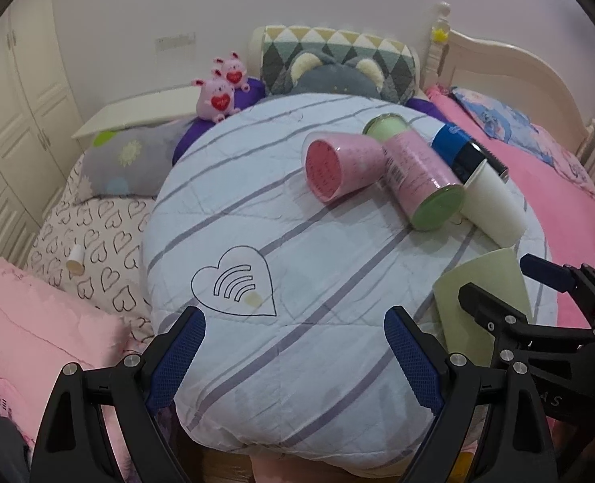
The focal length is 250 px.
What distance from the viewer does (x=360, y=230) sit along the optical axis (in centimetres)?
22.5

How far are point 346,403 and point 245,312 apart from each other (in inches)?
3.83

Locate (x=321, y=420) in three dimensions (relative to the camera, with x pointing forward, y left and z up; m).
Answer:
(0.131, -0.016, -0.118)

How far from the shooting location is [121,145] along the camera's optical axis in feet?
2.550

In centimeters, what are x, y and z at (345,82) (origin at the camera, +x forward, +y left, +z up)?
(75.2, -17.5, 57.5)

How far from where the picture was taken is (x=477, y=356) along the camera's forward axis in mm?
119

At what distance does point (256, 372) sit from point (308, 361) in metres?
0.036

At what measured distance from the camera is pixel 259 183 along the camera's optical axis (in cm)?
25.3

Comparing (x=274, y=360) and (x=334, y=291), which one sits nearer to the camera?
(x=274, y=360)

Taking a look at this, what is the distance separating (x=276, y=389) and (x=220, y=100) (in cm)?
66.6

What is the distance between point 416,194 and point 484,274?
0.322ft

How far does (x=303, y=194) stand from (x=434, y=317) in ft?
0.561

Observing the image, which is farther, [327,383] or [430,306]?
[430,306]

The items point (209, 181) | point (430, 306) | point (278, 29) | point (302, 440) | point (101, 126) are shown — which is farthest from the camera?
point (101, 126)

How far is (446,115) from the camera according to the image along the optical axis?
31.65 inches

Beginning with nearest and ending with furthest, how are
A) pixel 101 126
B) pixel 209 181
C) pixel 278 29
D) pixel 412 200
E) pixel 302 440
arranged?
pixel 302 440 → pixel 412 200 → pixel 209 181 → pixel 278 29 → pixel 101 126

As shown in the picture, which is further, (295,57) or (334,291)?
(295,57)

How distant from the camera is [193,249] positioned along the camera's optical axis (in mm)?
201

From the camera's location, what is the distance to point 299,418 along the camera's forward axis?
132 mm

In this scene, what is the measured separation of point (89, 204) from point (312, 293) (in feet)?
3.643

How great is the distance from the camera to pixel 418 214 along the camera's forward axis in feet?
0.674

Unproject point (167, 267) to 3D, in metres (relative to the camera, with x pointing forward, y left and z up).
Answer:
(0.190, 0.111, -0.022)

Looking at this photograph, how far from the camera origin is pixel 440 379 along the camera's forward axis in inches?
2.43
